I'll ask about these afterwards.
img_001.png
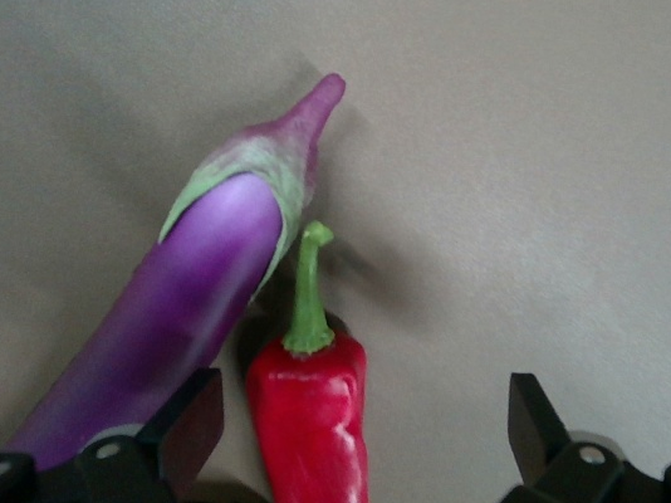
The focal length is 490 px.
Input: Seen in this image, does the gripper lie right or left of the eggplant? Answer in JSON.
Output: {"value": "right"}
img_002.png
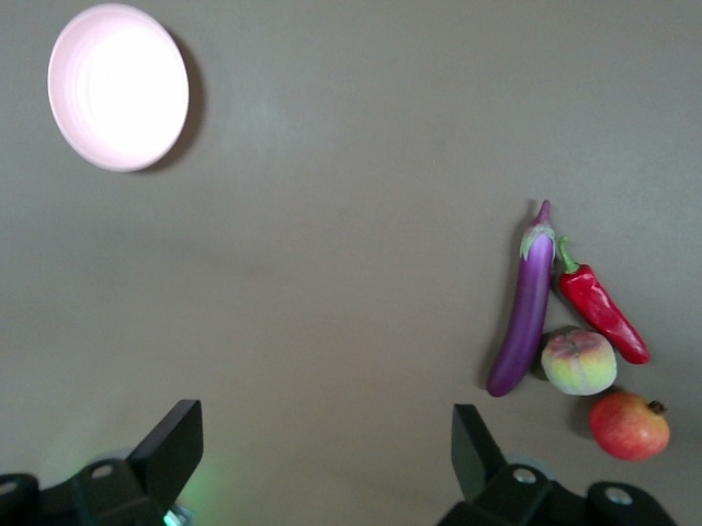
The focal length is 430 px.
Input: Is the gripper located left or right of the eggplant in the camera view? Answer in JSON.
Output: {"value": "left"}
